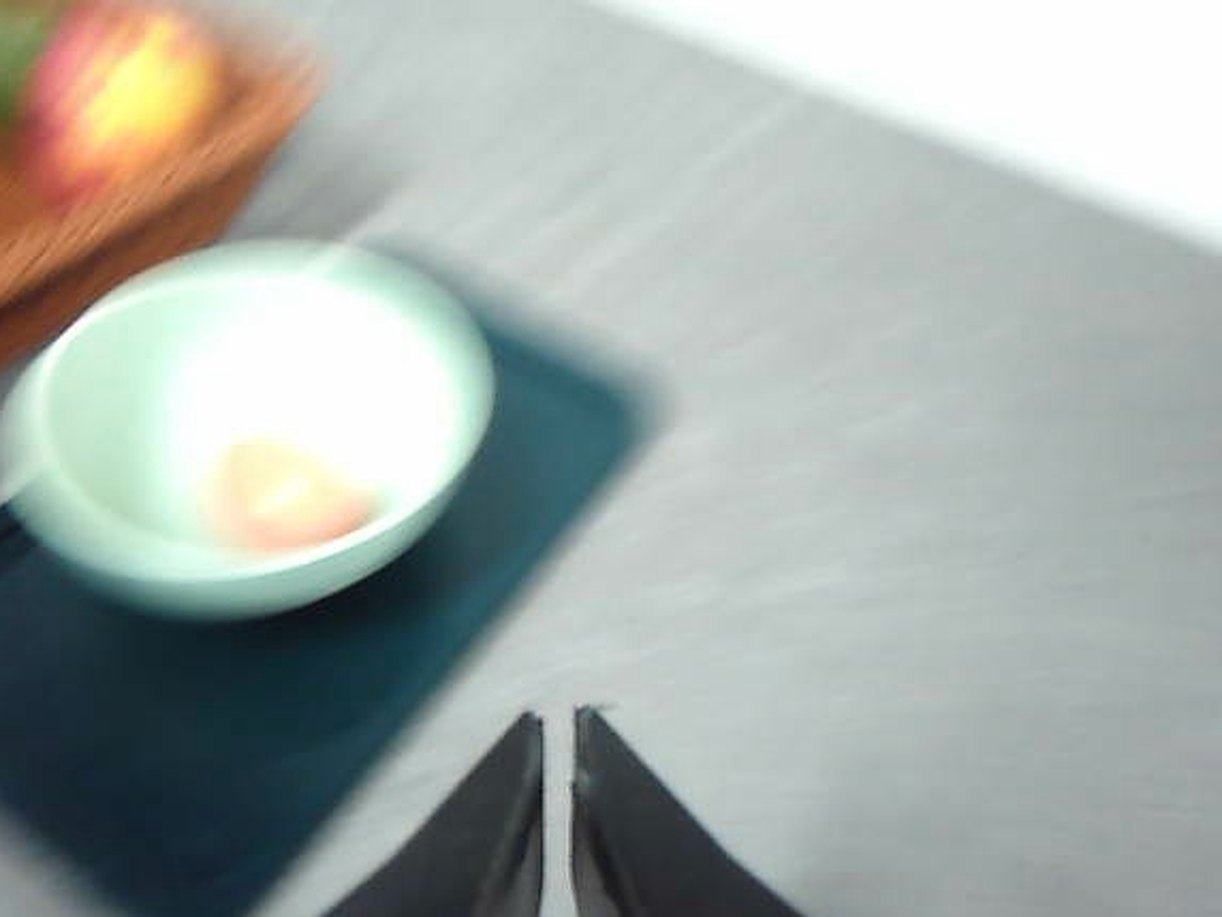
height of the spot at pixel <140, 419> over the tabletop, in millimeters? approximately 31 mm
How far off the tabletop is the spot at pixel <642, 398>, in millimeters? approximately 0 mm
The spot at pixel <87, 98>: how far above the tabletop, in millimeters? approximately 76 mm
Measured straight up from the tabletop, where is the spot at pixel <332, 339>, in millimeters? approximately 55 mm
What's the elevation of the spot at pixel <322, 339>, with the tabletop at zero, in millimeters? approximately 54 mm
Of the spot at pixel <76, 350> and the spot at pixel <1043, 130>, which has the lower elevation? the spot at pixel <1043, 130>
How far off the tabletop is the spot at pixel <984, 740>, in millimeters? approximately 0 mm
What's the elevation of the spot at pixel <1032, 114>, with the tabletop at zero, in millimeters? approximately 38 mm
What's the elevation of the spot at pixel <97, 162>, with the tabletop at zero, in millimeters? approximately 61 mm
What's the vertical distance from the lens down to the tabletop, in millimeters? approximately 287 mm
